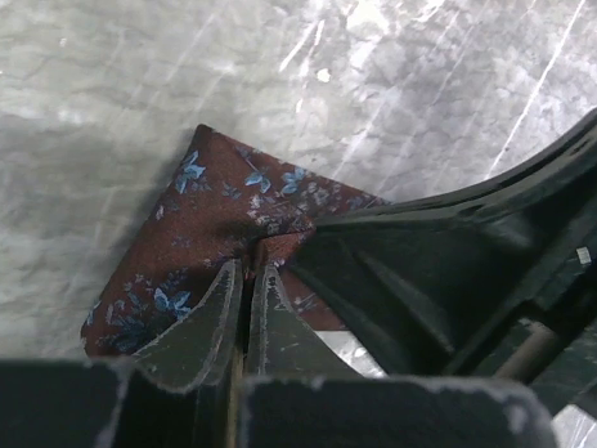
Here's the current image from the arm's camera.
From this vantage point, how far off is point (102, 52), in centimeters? 15.3
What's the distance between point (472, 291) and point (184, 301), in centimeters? 9.1
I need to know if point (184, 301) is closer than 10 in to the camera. yes
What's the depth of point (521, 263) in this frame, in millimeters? 143
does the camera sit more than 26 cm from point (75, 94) no
